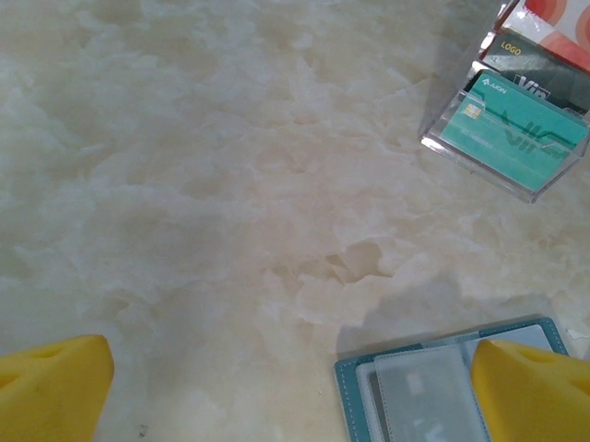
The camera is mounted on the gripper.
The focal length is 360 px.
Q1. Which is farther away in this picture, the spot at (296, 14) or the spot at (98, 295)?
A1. spot at (296, 14)

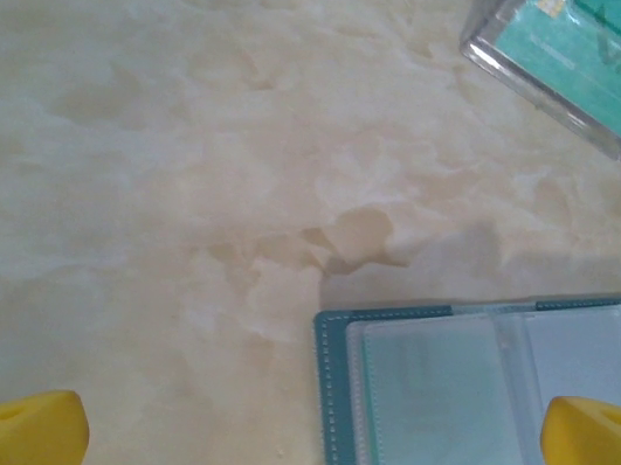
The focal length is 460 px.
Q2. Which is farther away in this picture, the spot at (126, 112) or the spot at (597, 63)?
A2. spot at (597, 63)

